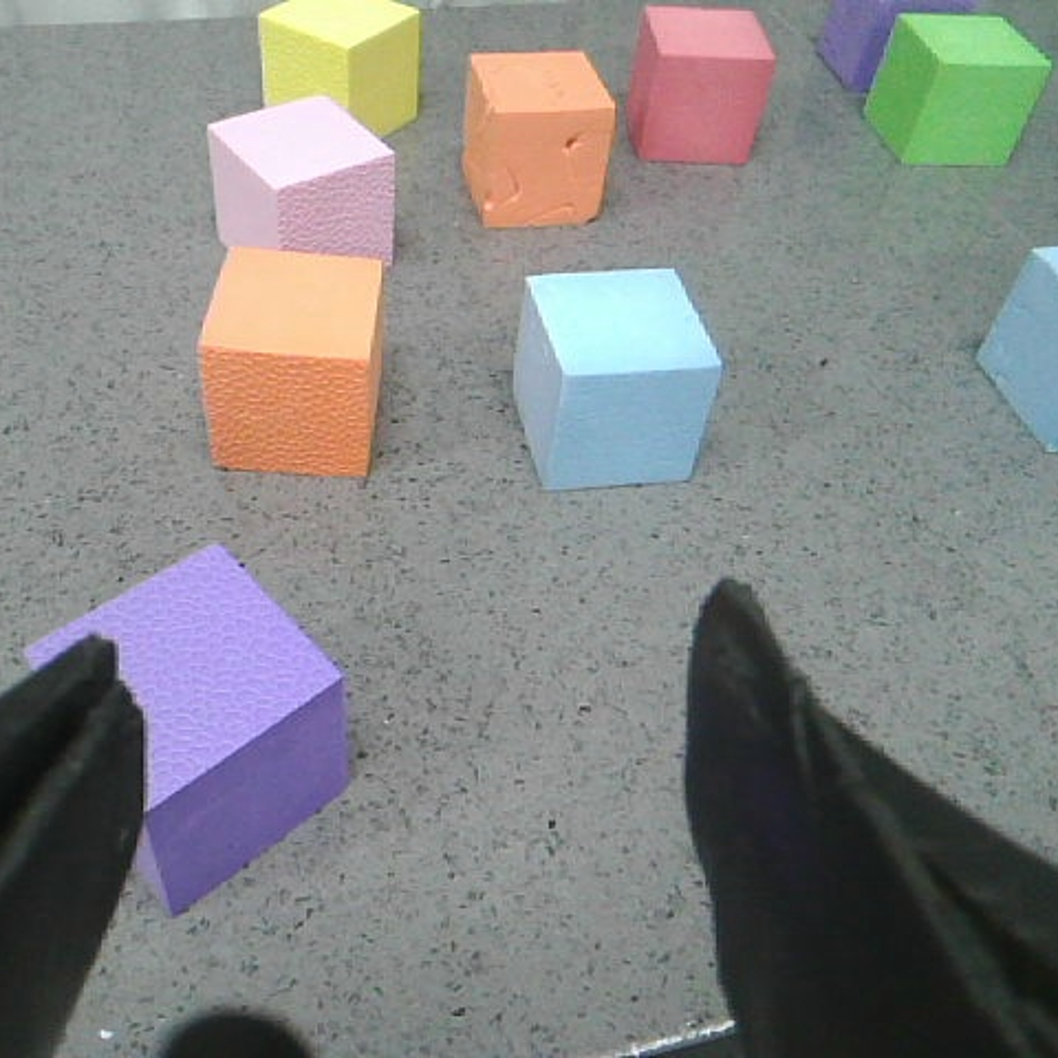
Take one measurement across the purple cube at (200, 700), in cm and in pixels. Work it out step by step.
Actual size ≈ 8.1 cm
Endpoints: (137, 588), (278, 839)
Size in the image = √((278 - 137)² + (839 - 588)²) = 288 px
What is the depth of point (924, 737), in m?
0.34
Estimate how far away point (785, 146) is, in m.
0.61
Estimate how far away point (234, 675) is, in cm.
27.8
